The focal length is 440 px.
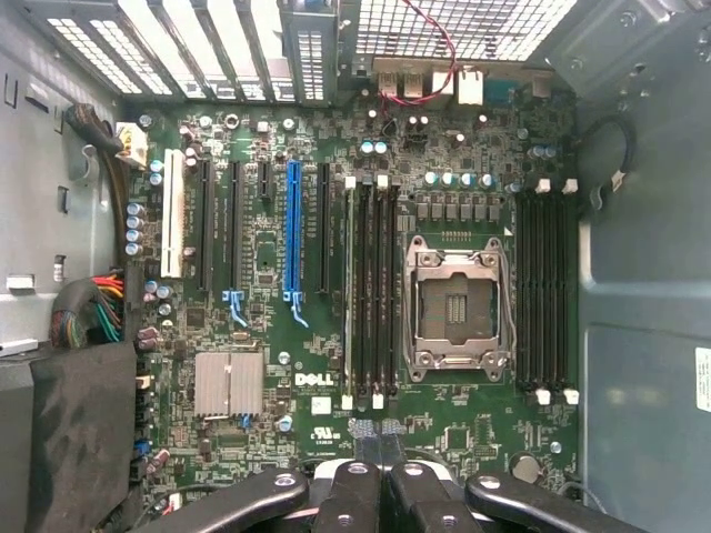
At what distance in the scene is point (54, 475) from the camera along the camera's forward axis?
198 millimetres

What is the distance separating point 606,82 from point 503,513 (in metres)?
0.264

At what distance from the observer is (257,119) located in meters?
0.312

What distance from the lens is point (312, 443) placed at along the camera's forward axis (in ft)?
1.000

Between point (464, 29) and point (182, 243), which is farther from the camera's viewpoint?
point (182, 243)

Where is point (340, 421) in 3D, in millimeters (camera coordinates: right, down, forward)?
(-10, 105, 307)

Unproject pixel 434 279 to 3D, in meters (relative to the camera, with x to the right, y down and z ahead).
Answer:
(0.056, 0.005, 0.308)

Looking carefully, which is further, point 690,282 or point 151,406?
point 151,406

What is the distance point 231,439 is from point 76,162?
20.3cm

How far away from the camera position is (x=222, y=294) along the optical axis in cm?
30.5

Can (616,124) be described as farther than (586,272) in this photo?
No

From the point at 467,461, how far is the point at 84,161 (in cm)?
32.1

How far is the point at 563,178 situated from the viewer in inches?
12.70

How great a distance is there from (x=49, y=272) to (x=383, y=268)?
0.200 m

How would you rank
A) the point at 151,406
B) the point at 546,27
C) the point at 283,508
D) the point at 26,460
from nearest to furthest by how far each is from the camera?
the point at 283,508, the point at 26,460, the point at 546,27, the point at 151,406

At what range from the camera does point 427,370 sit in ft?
1.020

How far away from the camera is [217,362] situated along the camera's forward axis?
29.4 cm

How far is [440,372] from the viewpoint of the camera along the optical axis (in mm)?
312

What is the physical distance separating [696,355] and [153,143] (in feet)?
1.156

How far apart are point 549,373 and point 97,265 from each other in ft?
1.041

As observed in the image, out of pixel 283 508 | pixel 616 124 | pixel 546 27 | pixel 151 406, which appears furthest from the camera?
pixel 151 406

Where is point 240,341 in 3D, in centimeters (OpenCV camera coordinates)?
(-8.0, 4.9, 30.5)

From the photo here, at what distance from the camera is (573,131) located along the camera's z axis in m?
0.326
